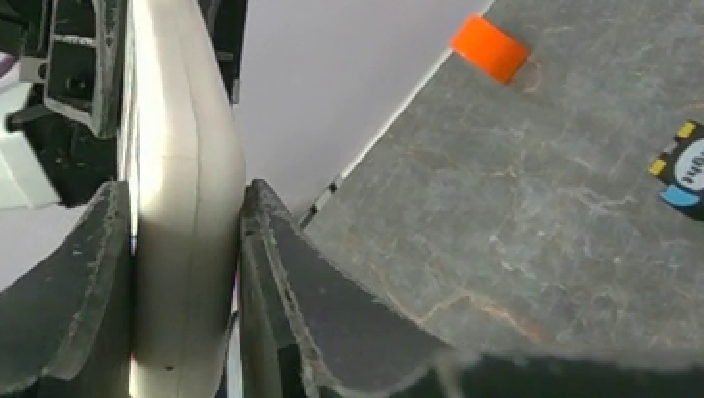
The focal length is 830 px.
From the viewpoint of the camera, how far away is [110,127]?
0.22 meters

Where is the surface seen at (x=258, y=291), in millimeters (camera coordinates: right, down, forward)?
(-11, 11, 100)

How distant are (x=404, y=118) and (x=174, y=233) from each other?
0.64m

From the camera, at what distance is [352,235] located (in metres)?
0.73

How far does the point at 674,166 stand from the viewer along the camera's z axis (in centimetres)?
48.4

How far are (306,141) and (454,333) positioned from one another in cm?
32.8

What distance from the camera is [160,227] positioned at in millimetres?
122

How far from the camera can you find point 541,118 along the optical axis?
616 millimetres

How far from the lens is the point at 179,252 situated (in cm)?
12.4

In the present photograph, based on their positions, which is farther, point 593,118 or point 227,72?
point 593,118

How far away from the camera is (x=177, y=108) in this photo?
0.13 metres

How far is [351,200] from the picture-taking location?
75.9cm

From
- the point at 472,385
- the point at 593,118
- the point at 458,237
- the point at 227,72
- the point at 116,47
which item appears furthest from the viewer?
the point at 458,237

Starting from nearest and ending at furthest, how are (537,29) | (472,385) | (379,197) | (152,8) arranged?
1. (472,385)
2. (152,8)
3. (537,29)
4. (379,197)

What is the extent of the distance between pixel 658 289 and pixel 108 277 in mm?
429

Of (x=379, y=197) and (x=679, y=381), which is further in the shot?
(x=379, y=197)

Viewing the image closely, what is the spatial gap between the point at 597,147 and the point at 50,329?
1.692 feet

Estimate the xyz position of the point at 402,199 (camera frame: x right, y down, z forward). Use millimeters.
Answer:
(38, -1, 697)

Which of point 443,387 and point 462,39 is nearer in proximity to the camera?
point 443,387

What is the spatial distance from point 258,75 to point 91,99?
0.55 metres

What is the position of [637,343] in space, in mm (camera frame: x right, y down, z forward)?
(144, 72, 475)

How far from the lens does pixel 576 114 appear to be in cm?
59.0

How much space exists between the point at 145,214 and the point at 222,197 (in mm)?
12
